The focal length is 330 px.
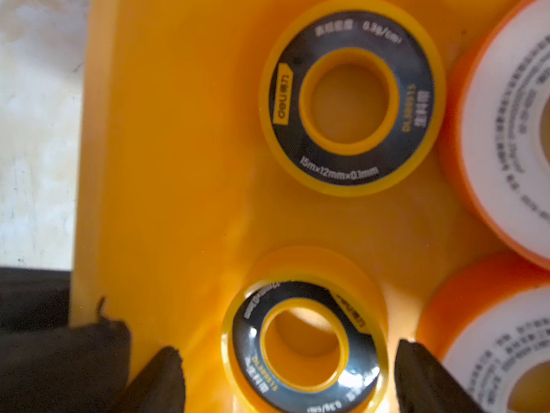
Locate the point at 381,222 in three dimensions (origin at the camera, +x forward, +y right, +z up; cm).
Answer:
(12.0, 3.8, -0.5)

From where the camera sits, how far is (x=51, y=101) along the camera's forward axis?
0.485ft

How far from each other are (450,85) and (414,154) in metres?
0.025

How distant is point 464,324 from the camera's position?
9.7cm

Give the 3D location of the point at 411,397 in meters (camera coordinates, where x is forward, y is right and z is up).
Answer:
(0.088, 0.035, -0.045)

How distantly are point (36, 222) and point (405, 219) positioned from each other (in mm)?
160

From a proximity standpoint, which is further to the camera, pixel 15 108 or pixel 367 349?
pixel 15 108

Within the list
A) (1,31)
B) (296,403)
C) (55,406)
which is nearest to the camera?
(55,406)

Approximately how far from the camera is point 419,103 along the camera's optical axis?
0.097 metres

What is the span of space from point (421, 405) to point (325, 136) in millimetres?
78

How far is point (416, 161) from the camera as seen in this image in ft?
0.326

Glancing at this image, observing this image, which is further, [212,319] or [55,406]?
[212,319]

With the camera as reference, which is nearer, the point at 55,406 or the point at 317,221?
the point at 55,406

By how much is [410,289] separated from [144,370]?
0.088 meters

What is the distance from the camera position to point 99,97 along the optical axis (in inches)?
2.89

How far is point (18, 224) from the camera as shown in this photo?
162 mm

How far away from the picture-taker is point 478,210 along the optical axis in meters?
0.092

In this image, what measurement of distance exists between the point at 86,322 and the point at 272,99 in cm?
7.4

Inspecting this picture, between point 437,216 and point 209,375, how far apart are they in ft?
0.317

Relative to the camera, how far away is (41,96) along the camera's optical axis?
0.149 m

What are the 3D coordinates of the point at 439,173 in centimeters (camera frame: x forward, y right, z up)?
(11.1, 5.7, 1.1)

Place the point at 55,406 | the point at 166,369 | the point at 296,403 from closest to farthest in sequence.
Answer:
the point at 55,406 < the point at 166,369 < the point at 296,403

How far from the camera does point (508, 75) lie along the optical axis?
0.085 meters
